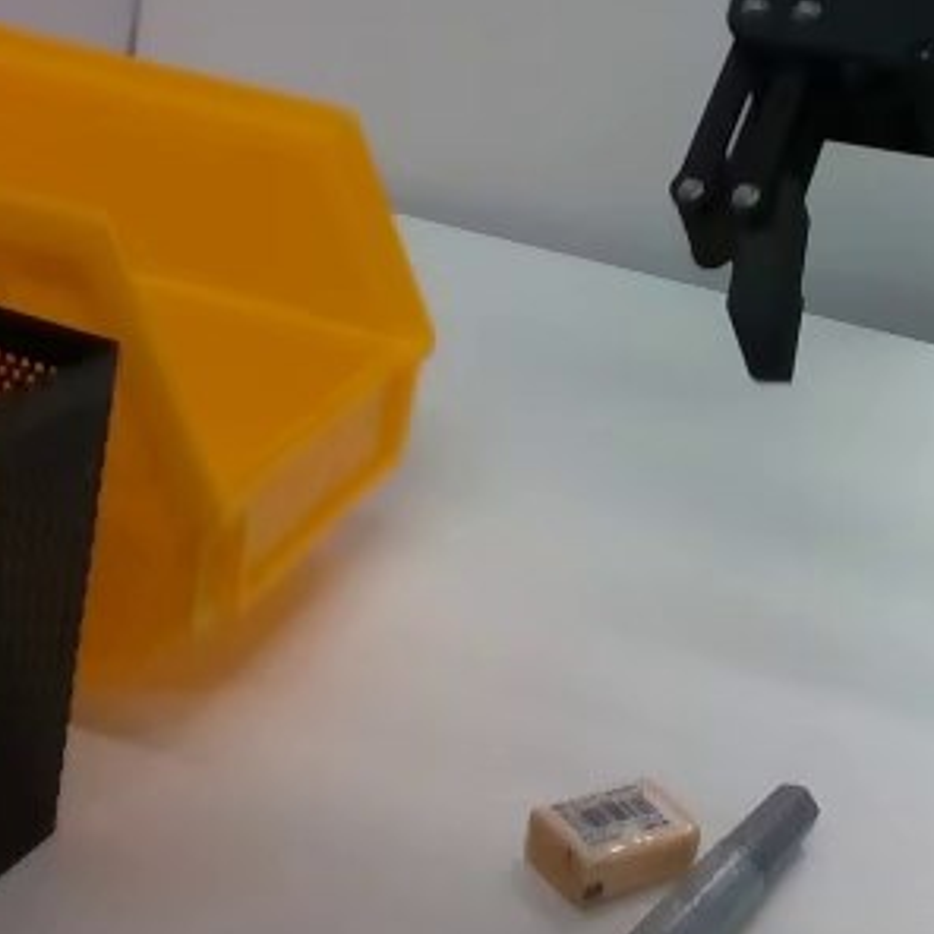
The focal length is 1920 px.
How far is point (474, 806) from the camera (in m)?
0.439
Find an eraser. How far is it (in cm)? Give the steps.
Pixel: (610, 844)
Opposite edges: (531, 863), (693, 824)
Apparent size = √((693 − 531)² + (863 − 824)²) = 167 px
Actual size ≈ 3.6 cm
Distance from the camera = focal length × actual size ÷ apparent size = 1920 × 3.6 ÷ 167 = 41.4 cm
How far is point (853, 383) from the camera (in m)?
0.767
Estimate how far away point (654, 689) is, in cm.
50.5
